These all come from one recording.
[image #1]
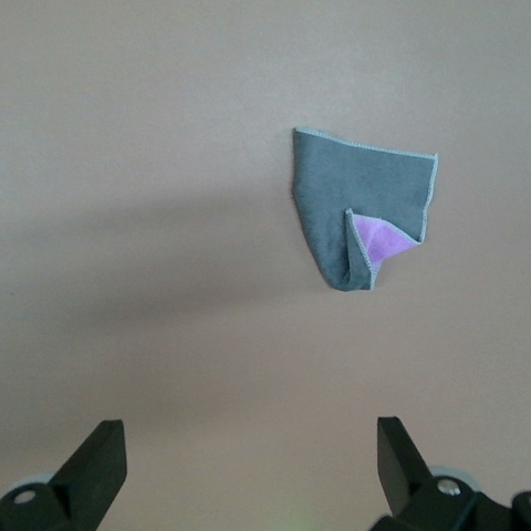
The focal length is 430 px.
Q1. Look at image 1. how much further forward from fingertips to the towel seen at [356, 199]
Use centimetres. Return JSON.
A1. {"value_cm": 38}

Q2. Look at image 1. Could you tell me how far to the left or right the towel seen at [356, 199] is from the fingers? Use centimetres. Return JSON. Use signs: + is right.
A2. {"right_cm": 11}

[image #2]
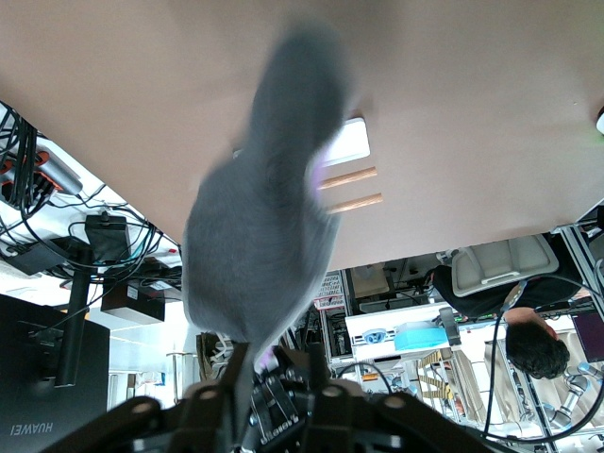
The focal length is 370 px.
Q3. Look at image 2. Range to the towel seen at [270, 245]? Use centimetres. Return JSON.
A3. {"value_cm": 19}

